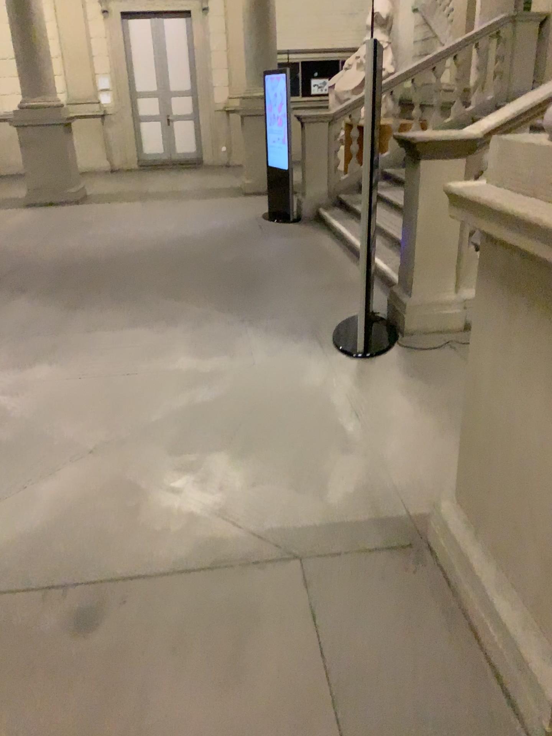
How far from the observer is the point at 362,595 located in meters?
2.07

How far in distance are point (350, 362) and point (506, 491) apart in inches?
82.8

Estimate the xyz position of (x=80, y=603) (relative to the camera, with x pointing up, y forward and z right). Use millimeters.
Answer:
(-831, 2084, -662)

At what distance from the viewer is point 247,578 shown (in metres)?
2.16

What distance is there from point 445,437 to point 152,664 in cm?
172

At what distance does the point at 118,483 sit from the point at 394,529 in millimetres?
1225

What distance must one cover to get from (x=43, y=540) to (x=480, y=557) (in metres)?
1.62

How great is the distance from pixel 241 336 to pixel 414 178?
1.55 m

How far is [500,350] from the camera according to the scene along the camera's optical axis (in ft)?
5.54

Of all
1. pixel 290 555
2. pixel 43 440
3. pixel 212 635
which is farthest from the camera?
pixel 43 440

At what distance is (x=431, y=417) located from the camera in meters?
3.16

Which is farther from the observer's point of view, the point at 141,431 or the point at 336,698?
the point at 141,431

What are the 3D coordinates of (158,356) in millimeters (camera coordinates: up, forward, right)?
(23, 4012, -765)

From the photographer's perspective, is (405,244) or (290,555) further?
(405,244)

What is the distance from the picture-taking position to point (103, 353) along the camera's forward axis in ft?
13.4

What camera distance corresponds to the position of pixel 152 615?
2.03 metres

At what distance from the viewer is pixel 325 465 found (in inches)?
110

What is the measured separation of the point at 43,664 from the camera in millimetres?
1869

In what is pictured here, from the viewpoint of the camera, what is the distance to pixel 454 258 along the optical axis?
4172 millimetres

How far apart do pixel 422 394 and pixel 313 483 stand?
104 cm

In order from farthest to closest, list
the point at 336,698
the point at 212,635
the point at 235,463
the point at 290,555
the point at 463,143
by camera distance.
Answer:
the point at 463,143 → the point at 235,463 → the point at 290,555 → the point at 212,635 → the point at 336,698

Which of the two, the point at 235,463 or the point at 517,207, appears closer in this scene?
the point at 517,207

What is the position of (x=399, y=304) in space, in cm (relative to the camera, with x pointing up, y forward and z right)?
(39, 434, 89)
